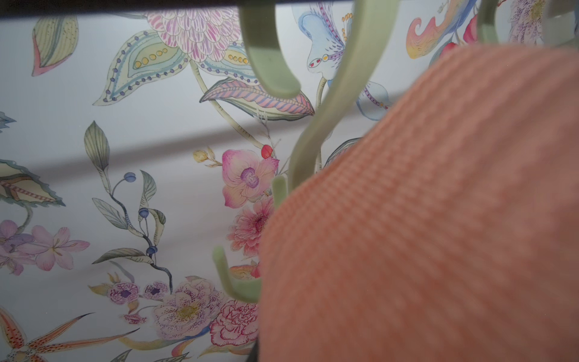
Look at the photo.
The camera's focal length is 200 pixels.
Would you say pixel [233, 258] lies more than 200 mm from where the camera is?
yes

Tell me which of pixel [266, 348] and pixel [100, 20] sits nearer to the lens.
pixel [266, 348]

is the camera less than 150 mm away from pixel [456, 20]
no

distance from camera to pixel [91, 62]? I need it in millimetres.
approximately 200 mm

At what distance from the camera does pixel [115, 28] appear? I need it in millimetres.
approximately 198 mm

